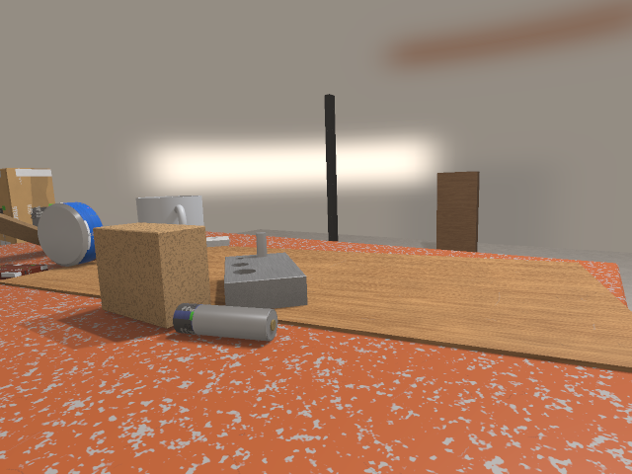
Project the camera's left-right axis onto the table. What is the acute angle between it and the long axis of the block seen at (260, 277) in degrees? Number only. 77
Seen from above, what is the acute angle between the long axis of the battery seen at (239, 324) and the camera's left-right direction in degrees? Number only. 16
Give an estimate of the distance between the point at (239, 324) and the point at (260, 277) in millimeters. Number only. 66
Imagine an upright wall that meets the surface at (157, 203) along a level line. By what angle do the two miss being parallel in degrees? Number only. 0
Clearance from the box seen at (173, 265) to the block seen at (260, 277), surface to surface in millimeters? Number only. 11
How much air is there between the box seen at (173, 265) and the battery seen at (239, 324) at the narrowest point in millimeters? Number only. 5
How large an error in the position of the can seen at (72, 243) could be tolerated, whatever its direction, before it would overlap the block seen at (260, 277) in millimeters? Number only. 216
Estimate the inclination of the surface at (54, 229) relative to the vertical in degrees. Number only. 0
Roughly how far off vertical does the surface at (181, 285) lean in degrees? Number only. 0
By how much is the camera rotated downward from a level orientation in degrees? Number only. 8
